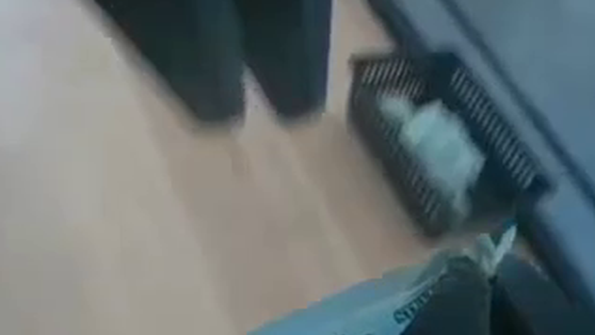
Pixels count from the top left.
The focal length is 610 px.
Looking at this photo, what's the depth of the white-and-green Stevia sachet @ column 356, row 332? Around 111 millimeters.
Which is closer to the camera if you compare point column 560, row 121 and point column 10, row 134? Point column 10, row 134 sits closer.
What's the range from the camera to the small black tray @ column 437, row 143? Maybe 444 millimeters.
